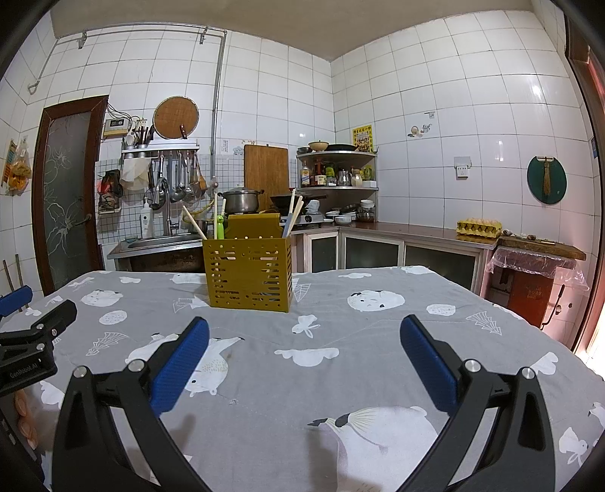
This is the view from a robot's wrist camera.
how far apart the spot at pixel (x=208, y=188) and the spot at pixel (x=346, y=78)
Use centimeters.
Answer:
The distance is about 192.0 centimeters.
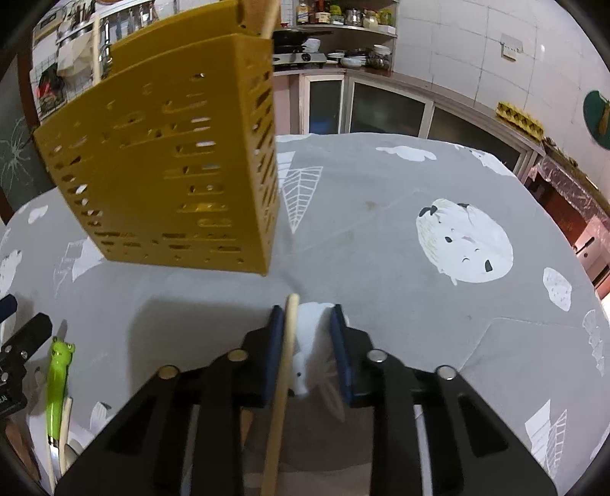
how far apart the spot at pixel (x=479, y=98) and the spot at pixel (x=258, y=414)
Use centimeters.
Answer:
The distance is about 173.0 centimeters.
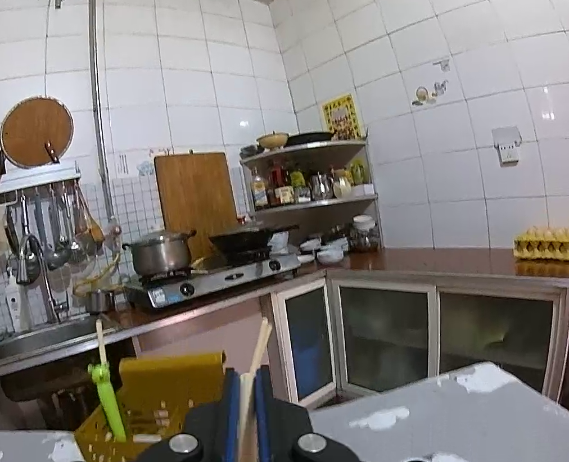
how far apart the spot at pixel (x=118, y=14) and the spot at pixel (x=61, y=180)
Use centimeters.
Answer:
The distance is about 110.6 centimeters.
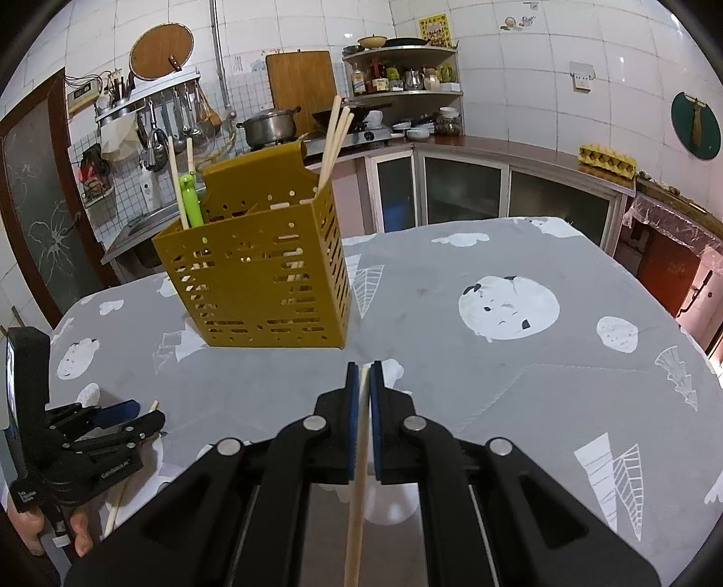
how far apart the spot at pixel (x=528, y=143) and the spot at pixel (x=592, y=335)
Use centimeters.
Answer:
The distance is about 161.1 centimeters.
